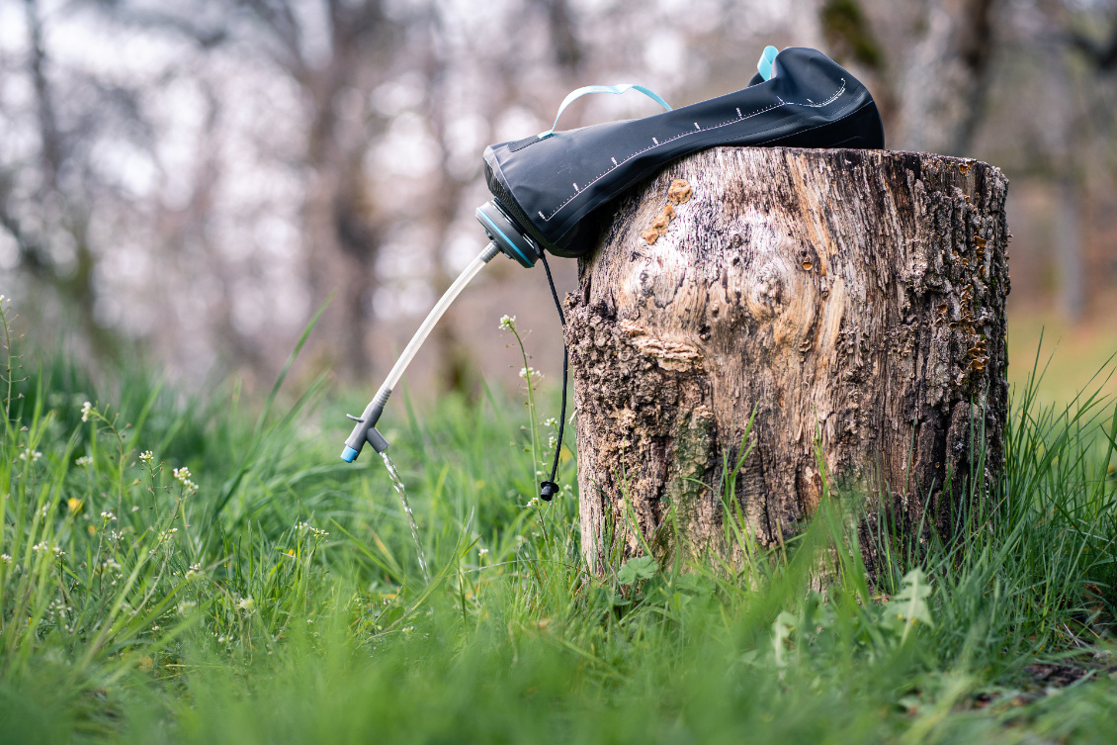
[request] In this picture, how far from the camera is the hose connector at (367, 427)?
a: 314.0 cm b: 65.4 cm c: 688.3 cm d: 143.3 cm
[reply] b
[request] Which of the teal handle loop at (601, 90) and the tree stump at (791, 342) is the camera farther from?
a: the tree stump b: the teal handle loop
[reply] b
[request] From the camera, how far is the hydration bladder at (628, 154)?
a: 59.4 cm b: 87.7 cm
[reply] a
[request] Camera-to-point at (751, 457) range?
a: 57.0 cm b: 90.0 cm c: 224.4 cm d: 142.2 cm
[reply] a
[request] Of the black cord at (561, 419) and the point at (799, 387), which is a longer way from the camera?
a: the point at (799, 387) b: the black cord at (561, 419)
[reply] b
[request] Need depth of the point at (847, 94) from the camera.
a: 44.6 cm b: 64.0 cm
[reply] b
